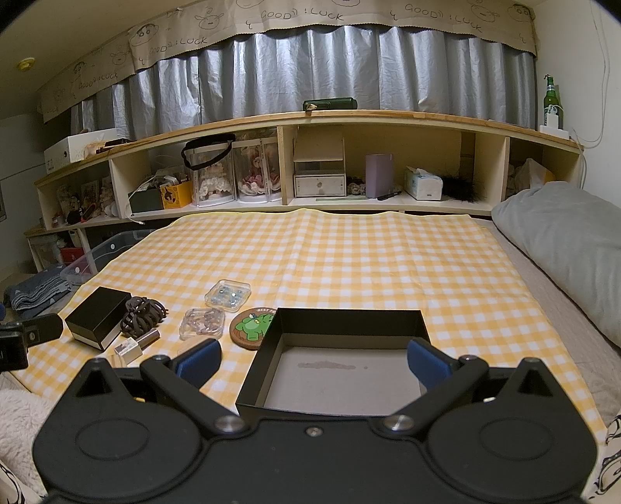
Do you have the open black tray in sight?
yep

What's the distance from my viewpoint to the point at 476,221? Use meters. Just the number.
0.755

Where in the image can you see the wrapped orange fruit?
no wrapped orange fruit in this image

